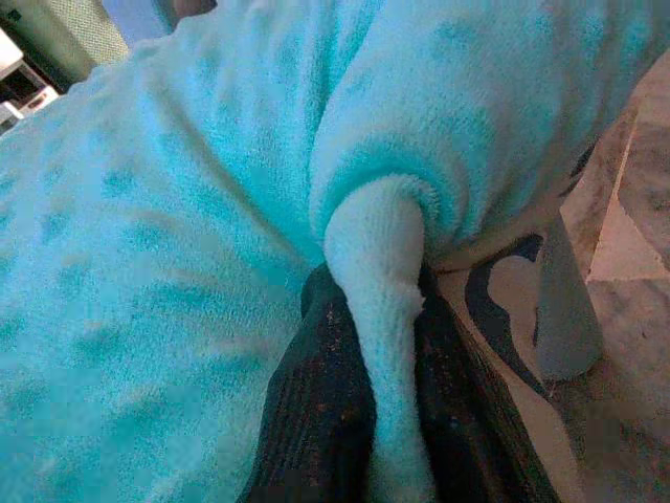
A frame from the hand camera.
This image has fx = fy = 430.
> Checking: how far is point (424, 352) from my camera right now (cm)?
6.2 cm
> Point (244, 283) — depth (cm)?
9.9 cm
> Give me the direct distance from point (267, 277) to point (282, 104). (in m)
0.043 m
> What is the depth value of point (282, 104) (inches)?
4.1 in
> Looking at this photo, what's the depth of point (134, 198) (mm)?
107 mm
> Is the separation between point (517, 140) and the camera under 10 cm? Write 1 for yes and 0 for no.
1
